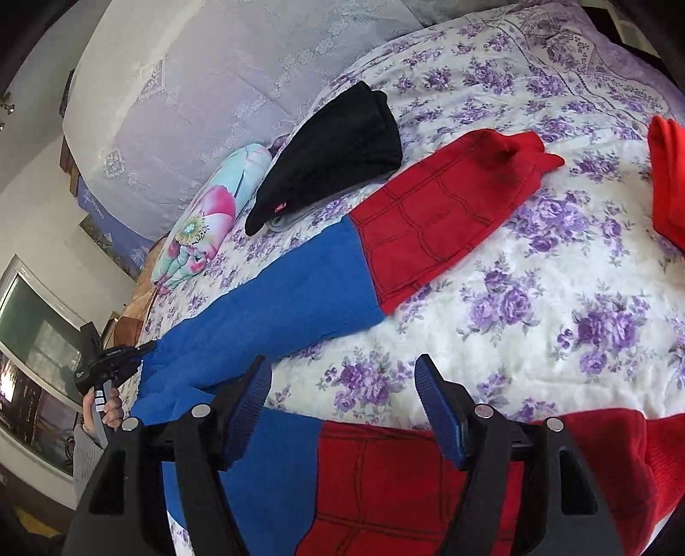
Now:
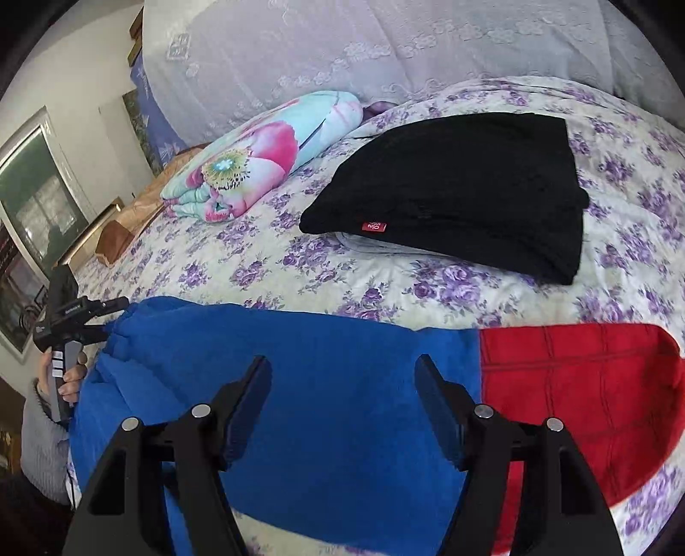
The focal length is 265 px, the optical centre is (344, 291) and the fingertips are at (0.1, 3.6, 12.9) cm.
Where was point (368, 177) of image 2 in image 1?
[272, 181]
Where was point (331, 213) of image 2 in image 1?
[258, 212]
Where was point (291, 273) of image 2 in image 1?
[252, 261]
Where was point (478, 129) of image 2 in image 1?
[326, 117]
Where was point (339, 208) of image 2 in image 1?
[261, 206]
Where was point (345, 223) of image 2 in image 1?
[267, 214]
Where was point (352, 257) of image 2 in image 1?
[281, 234]
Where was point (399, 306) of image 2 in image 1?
[306, 236]
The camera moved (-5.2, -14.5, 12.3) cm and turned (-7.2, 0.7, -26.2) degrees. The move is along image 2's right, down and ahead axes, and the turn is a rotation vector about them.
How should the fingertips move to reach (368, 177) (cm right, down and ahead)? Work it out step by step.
Same point in image 1: (272, 181)
Lens distortion: too large to triangulate
Estimated depth ≈ 25.4 cm
Right of the camera ≈ 2.5 cm
Down from the camera ≈ -11.8 cm
Offset = (right, down, depth) - fingertips = (2.5, -11.8, 25.4) - (0.1, 3.6, 12.9) = (2.4, -15.4, 12.5) cm
If I closed now, would that point be between the fingertips? no
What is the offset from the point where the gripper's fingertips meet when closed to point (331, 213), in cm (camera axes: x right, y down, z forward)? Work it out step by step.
Same point in image 1: (258, 212)
Lens distortion: too large to triangulate
Estimated depth ≈ 26.1 cm
Right of the camera ≈ -1.4 cm
Down from the camera ≈ -8.0 cm
Offset = (right, down, depth) - fingertips = (-1.4, -8.0, 26.1) - (0.1, 3.6, 12.9) = (-1.5, -11.6, 13.2) cm
If I closed now, would that point be between the fingertips? no
